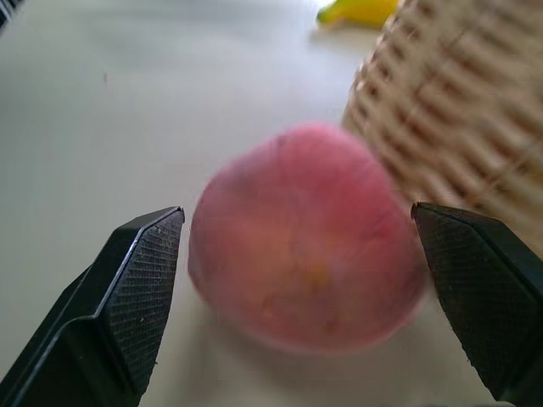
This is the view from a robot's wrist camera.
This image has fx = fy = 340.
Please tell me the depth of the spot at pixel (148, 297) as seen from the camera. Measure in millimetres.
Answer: Around 74 mm
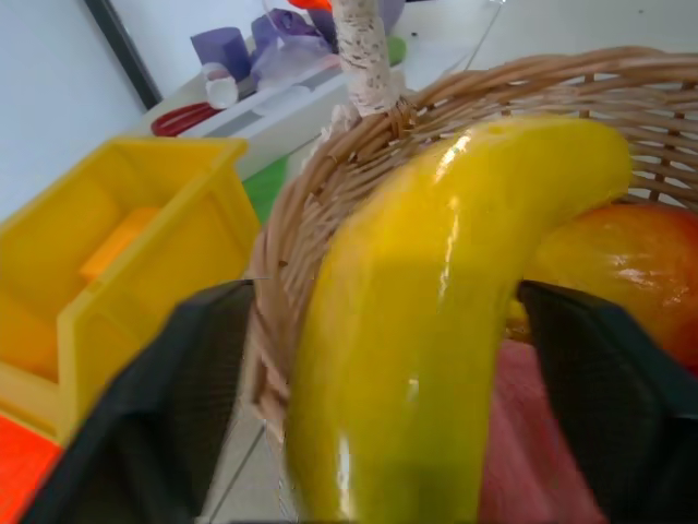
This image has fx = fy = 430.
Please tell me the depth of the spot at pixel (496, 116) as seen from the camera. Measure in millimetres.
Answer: Around 179 mm
